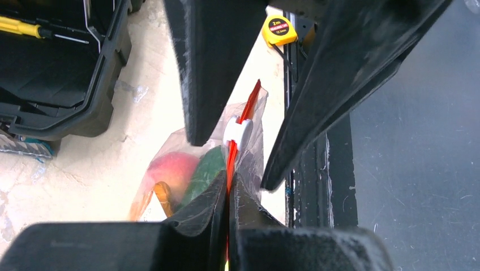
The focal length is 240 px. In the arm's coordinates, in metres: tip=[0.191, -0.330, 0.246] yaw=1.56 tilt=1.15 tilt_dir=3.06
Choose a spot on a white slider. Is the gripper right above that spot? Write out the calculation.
White slider: pixel (237, 132)
Spot straight below the gripper: (211, 199)
Gap right in the image ≈ -0.006 m (measured parallel to the ground, though from here the point appears right of the landing spot)
Gap up in the image ≈ 0.008 m
Image right, in the arm's axes = (cos(yaw), sin(yaw)) = (cos(1.56), sin(1.56)) = (0.011, 1.000)
Image up, in the arm's axes = (-sin(yaw), cos(yaw)) = (-1.000, 0.011)
Move = gap right × image right + gap up × image up = -0.006 × (0.011, 1.000) + 0.008 × (-1.000, 0.011) = (-0.008, -0.006) m
New position = tip + move = (0.191, -0.330) + (-0.008, -0.006) = (0.183, -0.336) m
Length of the move = √((-0.008)² + (-0.006)²) = 0.010 m
Lined up (within 0.02 m)? 0.010 < 0.02, so yes
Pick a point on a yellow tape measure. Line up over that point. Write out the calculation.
Yellow tape measure: pixel (279, 33)
Spot straight below the gripper: (211, 199)
Gap right in the image ≈ 0.110 m
Gap up in the image ≈ 0.300 m
Image right, in the arm's axes = (cos(yaw), sin(yaw)) = (cos(1.56), sin(1.56)) = (0.011, 1.000)
Image up, in the arm's axes = (-sin(yaw), cos(yaw)) = (-1.000, 0.011)
Move = gap right × image right + gap up × image up = 0.110 × (0.011, 1.000) + 0.300 × (-1.000, 0.011) = (-0.299, 0.113) m
New position = tip + move = (0.191, -0.330) + (-0.299, 0.113) = (-0.108, -0.217) m
Length of the move = √((-0.299)² + 0.113²) = 0.320 m
Lined up already (within 0.02 m)? 0.320 ≥ 0.02, so no
